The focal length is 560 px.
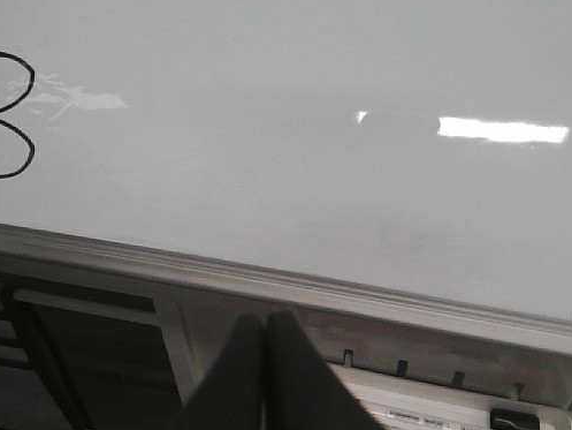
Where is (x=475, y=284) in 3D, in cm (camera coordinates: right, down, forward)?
(10.1, 3.7, 30.6)

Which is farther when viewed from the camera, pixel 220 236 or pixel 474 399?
pixel 474 399

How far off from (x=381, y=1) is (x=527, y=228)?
13.8 centimetres

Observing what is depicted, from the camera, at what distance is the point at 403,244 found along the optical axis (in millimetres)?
309

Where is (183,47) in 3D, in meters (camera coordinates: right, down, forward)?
(-0.058, -0.094, 0.315)

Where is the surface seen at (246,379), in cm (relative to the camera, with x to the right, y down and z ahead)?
(-0.6, 2.5, 8.6)

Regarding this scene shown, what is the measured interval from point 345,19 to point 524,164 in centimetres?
11.7

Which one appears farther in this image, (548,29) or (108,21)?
(108,21)

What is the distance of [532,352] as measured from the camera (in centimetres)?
30.8

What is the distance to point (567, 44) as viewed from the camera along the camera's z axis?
0.27 m

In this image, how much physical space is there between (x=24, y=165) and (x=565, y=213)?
12.27 inches

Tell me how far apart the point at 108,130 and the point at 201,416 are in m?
0.28

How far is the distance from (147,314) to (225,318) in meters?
0.07

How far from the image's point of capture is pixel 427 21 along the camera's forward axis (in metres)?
0.28

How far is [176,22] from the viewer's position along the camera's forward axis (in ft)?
1.03

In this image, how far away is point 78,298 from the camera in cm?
45.5

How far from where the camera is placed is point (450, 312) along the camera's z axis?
1.017ft

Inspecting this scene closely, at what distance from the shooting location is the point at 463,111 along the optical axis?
290 millimetres

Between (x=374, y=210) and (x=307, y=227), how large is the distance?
3.9 cm

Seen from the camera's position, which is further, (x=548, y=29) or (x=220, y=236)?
(x=220, y=236)

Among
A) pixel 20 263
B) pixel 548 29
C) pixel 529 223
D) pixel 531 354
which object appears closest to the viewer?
pixel 548 29

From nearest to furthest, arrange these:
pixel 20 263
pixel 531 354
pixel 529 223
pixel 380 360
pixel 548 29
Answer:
pixel 548 29 < pixel 529 223 < pixel 531 354 < pixel 20 263 < pixel 380 360

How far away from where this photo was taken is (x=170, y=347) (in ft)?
1.51
